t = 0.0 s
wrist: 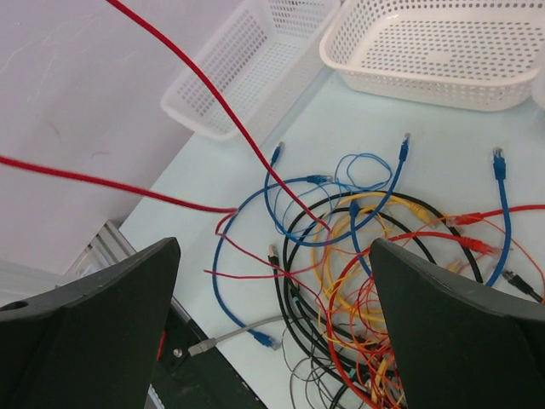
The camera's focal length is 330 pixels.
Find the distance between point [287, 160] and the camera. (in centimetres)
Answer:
61.6 centimeters
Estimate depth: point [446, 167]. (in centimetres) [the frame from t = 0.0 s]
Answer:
47.6 centimeters
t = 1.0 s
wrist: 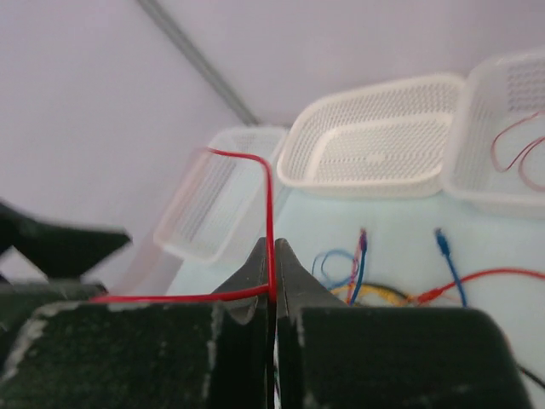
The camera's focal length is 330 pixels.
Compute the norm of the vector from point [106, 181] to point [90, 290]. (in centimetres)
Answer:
61.9 centimeters
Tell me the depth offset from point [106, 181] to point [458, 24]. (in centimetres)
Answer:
-24.1 centimeters
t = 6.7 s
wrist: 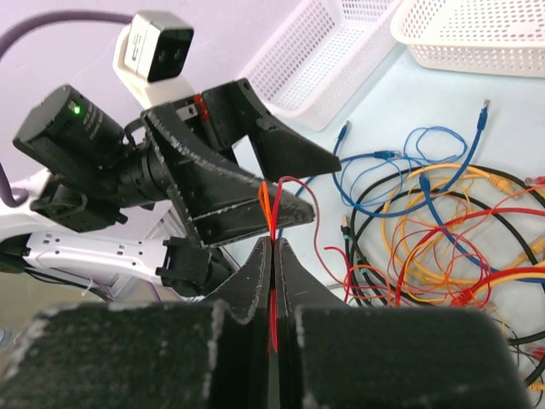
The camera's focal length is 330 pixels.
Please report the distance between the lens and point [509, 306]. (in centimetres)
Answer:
37.6 centimeters
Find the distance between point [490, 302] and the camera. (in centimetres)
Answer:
38.5 centimeters
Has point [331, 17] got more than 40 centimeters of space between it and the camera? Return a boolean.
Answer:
True
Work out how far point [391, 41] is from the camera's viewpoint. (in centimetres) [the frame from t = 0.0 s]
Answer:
62.6 centimeters
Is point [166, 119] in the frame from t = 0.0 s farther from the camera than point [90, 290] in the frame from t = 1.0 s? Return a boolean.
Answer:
True
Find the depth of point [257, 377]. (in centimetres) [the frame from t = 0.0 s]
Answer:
47.0 centimeters
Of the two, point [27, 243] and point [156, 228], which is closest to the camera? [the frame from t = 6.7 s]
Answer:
Point [27, 243]
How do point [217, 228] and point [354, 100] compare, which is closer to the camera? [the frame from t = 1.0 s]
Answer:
Point [354, 100]
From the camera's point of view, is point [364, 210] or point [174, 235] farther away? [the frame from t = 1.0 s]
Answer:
Point [174, 235]
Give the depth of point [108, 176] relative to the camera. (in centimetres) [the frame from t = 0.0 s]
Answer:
73.6 centimeters
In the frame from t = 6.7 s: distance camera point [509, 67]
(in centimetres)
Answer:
48.5 centimeters
